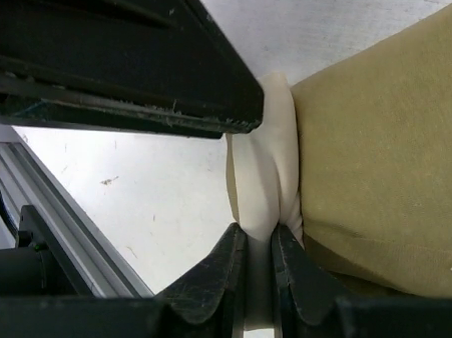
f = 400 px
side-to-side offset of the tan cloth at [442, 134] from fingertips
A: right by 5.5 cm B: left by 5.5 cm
A
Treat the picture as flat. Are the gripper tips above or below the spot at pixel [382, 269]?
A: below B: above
B
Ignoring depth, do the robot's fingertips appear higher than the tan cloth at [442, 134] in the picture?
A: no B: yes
A
